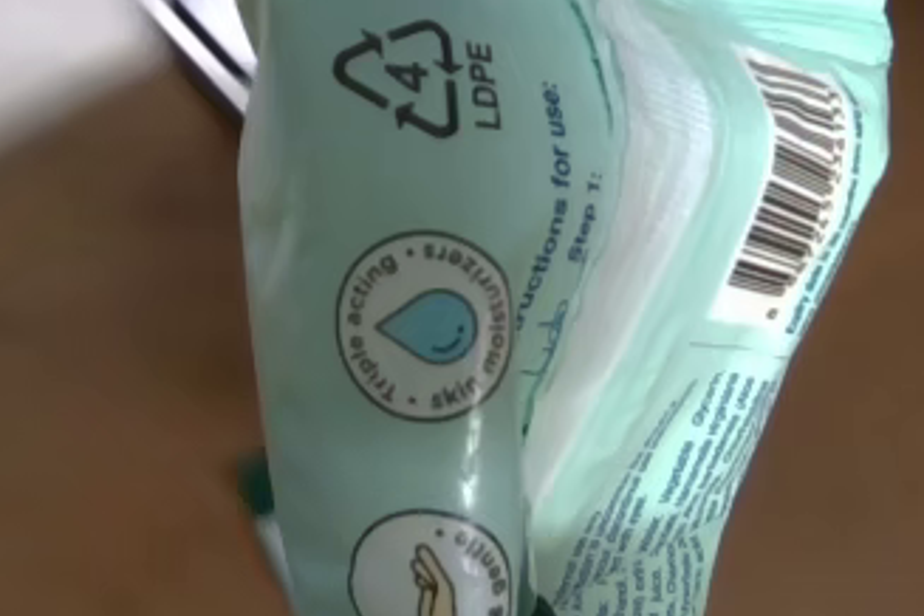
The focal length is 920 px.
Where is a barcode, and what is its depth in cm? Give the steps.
Position in the image: (798, 207)
Endpoints: (773, 318), (798, 68)
Size in pixels = √((798 − 773)² + (318 − 68)²) = 251 px
Actual size ≈ 2.8 cm
Distance from the camera = focal length × actual size ÷ size in pixels = 920 × 2.8 ÷ 251 = 10.3 cm
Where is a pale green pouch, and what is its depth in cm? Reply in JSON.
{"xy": [566, 151], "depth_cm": 7.9}
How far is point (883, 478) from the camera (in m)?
0.41
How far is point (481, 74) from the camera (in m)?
0.08
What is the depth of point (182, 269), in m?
0.49
